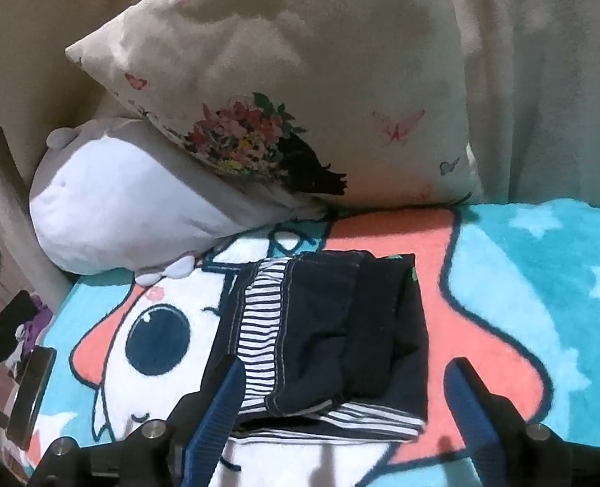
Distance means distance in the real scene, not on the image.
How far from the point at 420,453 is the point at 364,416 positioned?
0.157 feet

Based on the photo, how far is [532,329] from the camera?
22.2 centimetres

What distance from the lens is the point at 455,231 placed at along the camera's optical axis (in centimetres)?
31.5

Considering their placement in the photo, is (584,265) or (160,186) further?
(160,186)

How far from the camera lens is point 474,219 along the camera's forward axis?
1.047ft

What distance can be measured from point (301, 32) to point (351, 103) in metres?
0.067

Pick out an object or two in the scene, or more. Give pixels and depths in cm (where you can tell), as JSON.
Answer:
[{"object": "phone", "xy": [31, 397]}, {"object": "white plush cushion", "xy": [123, 207], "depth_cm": 36.5}, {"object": "pants", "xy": [342, 337], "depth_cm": 23.3}, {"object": "floral cream pillow", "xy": [304, 68], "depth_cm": 22.0}]

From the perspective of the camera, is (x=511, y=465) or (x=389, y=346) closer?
(x=511, y=465)

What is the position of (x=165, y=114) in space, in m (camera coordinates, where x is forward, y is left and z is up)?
(0.297, 0.131, 0.124)

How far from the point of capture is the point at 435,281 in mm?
286

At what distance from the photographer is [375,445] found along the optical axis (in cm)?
20.5

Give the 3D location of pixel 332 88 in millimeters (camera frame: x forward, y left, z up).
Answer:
(231, -21, 112)

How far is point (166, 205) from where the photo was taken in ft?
1.221

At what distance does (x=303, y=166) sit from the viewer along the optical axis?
0.308m

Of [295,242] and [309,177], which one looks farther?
[295,242]

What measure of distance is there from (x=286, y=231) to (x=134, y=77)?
0.239 meters

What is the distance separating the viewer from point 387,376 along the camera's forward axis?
20.9 cm

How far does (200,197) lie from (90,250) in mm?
176
